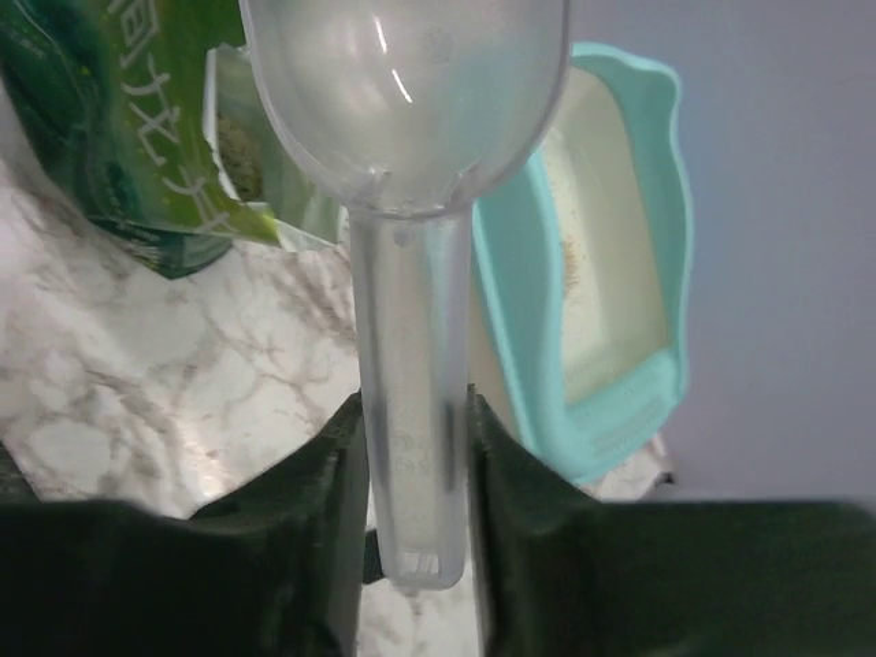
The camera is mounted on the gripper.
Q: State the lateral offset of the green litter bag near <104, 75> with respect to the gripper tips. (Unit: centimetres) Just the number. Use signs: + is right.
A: -16.9
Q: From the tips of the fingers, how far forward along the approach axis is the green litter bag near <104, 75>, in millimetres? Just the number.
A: 202
